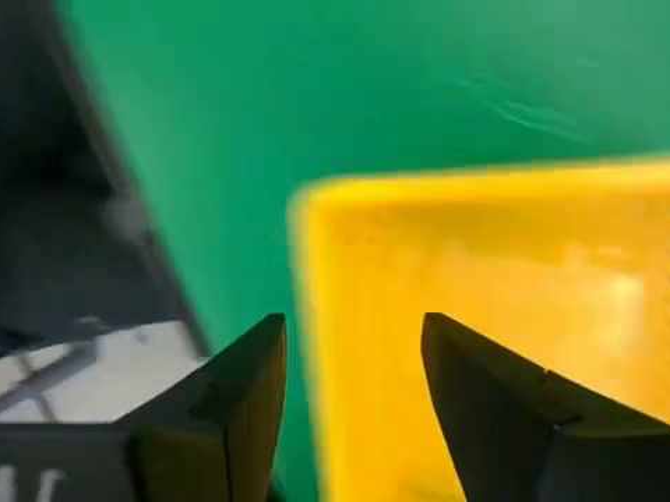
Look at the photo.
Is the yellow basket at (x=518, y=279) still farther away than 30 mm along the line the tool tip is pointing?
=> Yes
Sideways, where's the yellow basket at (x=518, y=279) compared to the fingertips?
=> 71 mm to the right
